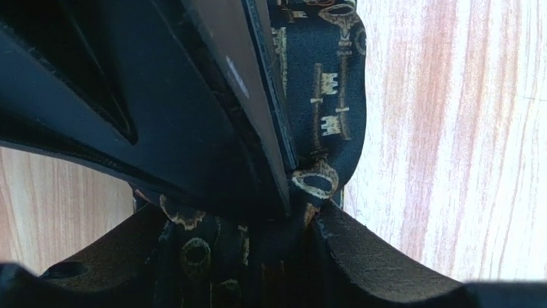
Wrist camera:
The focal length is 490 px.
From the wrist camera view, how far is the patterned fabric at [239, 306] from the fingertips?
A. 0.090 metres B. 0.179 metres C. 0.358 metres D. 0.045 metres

D

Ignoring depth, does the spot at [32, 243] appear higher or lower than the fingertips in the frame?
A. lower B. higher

A

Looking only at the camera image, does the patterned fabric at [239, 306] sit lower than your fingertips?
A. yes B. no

A

